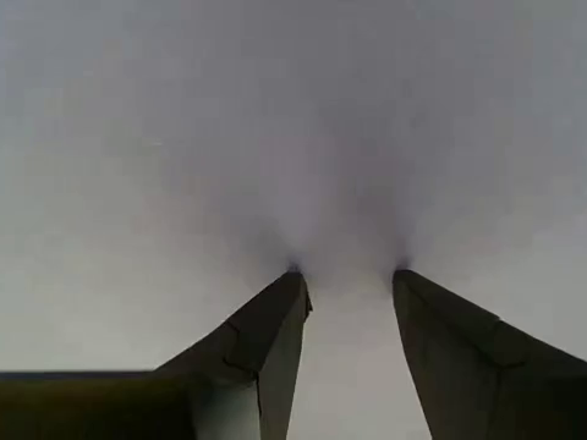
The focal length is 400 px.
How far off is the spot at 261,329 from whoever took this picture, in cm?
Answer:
7.0
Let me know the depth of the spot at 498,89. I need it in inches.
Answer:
3.2
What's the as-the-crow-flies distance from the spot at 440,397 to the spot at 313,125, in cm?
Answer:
6.1
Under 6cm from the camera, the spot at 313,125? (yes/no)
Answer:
no
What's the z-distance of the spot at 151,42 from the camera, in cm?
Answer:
7.4
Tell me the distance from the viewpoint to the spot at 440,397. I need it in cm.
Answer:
7.6
